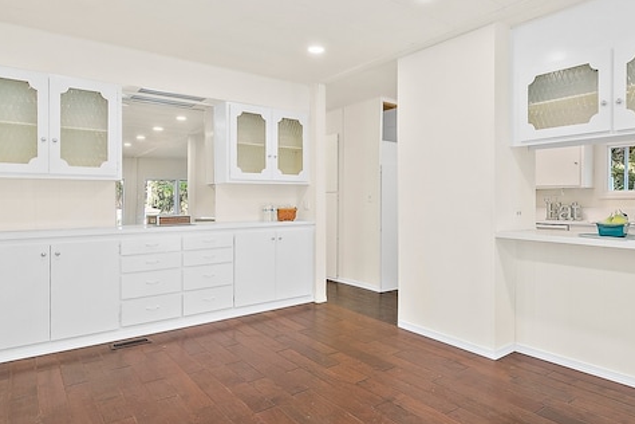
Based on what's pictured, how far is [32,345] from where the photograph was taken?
3.39 m

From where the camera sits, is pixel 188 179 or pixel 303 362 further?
pixel 188 179

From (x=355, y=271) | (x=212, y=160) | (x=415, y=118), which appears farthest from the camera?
(x=355, y=271)

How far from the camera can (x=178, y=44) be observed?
3817mm

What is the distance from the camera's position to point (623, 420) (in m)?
2.17

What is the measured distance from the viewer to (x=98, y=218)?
4.03 meters

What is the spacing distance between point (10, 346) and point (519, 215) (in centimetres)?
398

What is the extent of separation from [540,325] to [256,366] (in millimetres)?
2150

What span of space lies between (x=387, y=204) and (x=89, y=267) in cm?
342

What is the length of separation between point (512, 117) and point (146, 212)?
151 inches

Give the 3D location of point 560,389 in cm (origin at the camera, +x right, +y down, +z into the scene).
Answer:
(153, 112, 256)

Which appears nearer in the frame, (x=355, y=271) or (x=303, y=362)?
(x=303, y=362)

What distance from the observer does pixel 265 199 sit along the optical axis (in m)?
5.06

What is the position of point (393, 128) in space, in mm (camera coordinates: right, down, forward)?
(1038, -1132, 5743)

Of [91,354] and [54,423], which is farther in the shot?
[91,354]

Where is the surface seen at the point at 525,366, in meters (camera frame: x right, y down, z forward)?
(1.50, 1.11, 2.95)

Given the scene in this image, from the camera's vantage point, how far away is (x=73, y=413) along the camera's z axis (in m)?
2.51

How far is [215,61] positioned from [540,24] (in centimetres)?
289

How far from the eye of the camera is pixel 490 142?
3.12 meters

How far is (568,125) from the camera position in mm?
2853

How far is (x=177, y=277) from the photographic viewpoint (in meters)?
4.06

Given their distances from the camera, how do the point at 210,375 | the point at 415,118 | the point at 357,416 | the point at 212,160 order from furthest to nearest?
the point at 212,160, the point at 415,118, the point at 210,375, the point at 357,416

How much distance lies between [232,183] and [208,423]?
266cm
